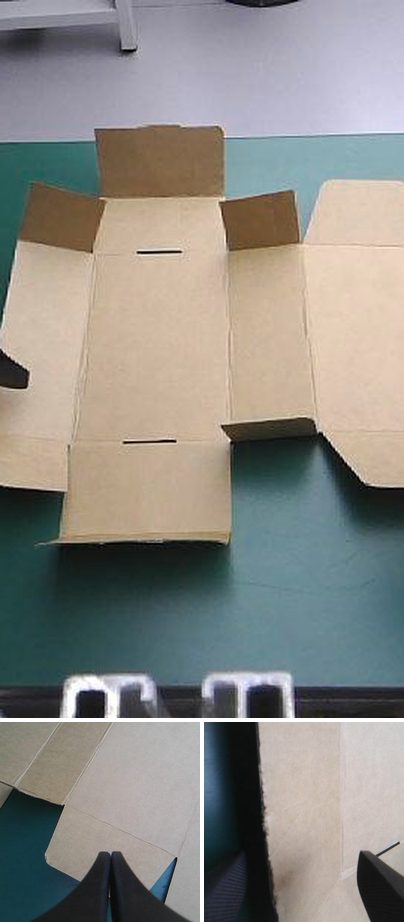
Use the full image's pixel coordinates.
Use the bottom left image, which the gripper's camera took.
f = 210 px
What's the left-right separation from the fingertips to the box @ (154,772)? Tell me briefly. My estimate is 7.4 centimetres to the right.
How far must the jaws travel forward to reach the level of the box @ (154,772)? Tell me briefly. Close to 23.1 centimetres.
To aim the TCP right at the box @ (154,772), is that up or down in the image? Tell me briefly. Direction: up.
